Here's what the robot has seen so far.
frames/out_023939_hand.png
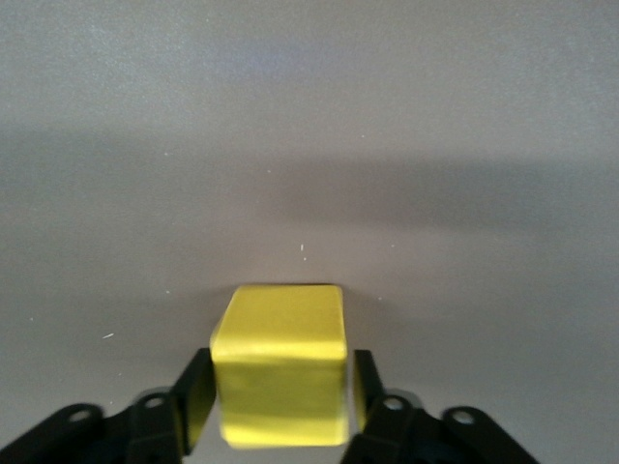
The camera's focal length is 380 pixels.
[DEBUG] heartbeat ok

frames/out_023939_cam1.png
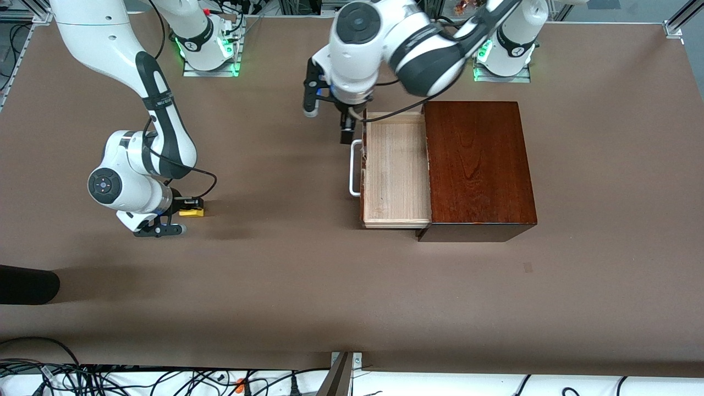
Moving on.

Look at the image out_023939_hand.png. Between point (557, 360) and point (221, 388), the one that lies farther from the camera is point (557, 360).
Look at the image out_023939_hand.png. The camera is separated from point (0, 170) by 7 inches.
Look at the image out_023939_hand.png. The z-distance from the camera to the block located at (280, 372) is 5 inches.
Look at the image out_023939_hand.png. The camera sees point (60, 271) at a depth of 7 inches.
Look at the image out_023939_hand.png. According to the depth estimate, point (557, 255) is 7 inches from the camera.
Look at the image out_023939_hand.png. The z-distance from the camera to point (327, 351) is 5 inches.
